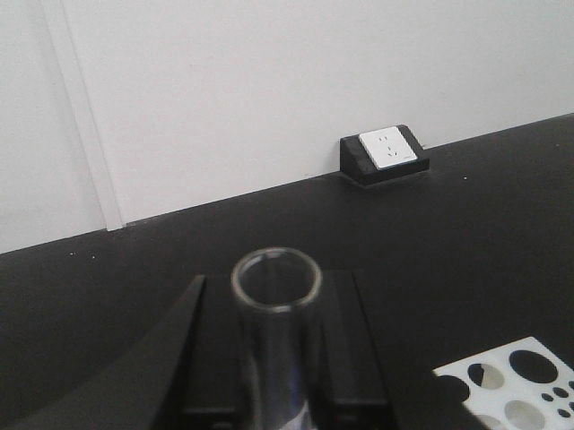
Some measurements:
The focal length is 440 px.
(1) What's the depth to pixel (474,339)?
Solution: ~0.466 m
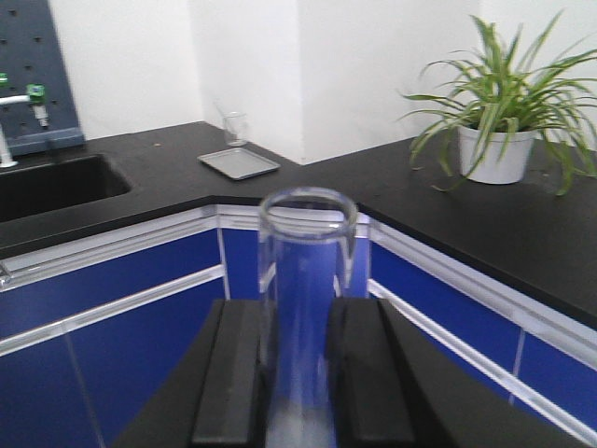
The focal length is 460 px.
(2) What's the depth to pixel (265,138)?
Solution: ~1.418 m
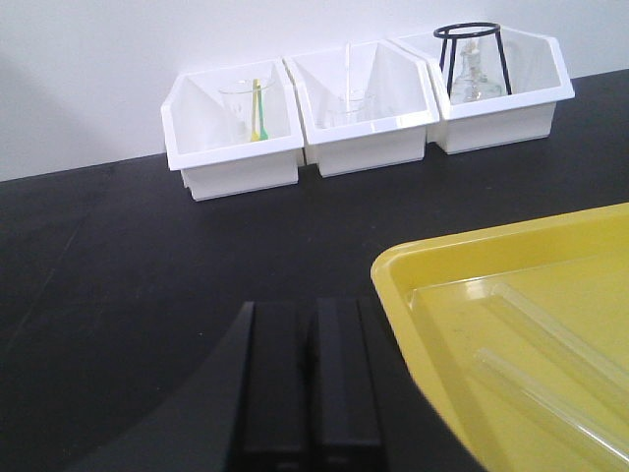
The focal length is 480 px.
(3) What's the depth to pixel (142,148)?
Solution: ~0.758 m
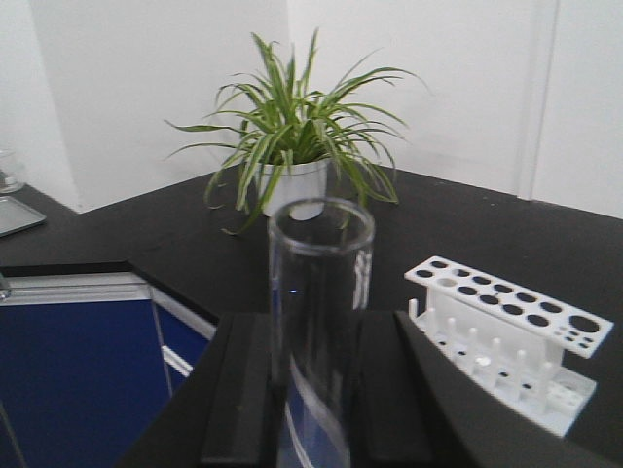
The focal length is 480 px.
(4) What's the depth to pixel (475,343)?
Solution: ~0.593 m
